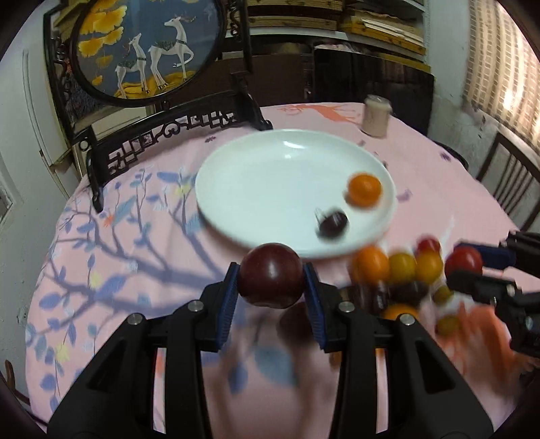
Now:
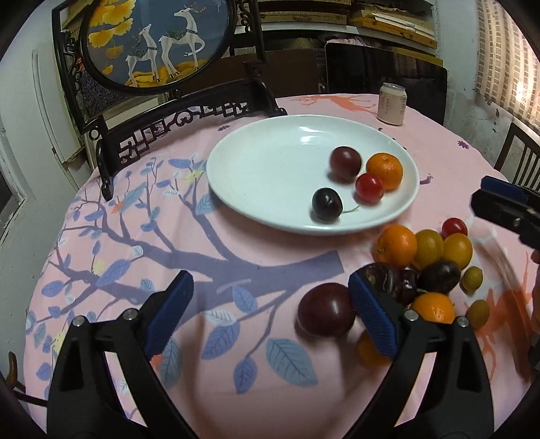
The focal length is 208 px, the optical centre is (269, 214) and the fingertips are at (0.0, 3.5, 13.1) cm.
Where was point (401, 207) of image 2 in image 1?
[378, 226]
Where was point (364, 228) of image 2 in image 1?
[342, 248]
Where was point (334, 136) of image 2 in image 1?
[317, 152]
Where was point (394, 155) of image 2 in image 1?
[374, 173]
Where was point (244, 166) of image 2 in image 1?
[231, 183]
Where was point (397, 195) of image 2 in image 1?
[374, 215]
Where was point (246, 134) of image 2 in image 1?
[233, 151]
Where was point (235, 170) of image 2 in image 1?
[222, 187]
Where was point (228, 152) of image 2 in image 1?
[216, 169]
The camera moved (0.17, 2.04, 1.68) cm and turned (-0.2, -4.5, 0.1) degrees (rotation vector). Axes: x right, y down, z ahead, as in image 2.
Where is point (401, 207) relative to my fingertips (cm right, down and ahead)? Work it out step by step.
In image 1: (378, 226)
Lens distortion: too large to triangulate
Depth by eye ≈ 15.5 cm
Right of the camera ≈ 11.5 cm
Down from the camera ≈ -0.6 cm
Offset = (right, down, depth) - fingertips = (11.5, -0.6, 15.5) - (0.0, 3.5, 13.1) = (11.5, -4.1, 2.4) cm
Would the fingertips close on that exact spot? no
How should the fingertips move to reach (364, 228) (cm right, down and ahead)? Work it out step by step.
In image 1: (342, 248)
Lens distortion: too large to triangulate
Depth by eye ≈ 14.5 cm
Right of the camera ≈ 7.2 cm
Down from the camera ≈ 1.0 cm
Offset = (right, down, depth) - fingertips = (7.2, 1.0, 14.5) - (0.0, 3.5, 13.1) = (7.2, -2.5, 1.4) cm
Would the fingertips close on that exact spot? no
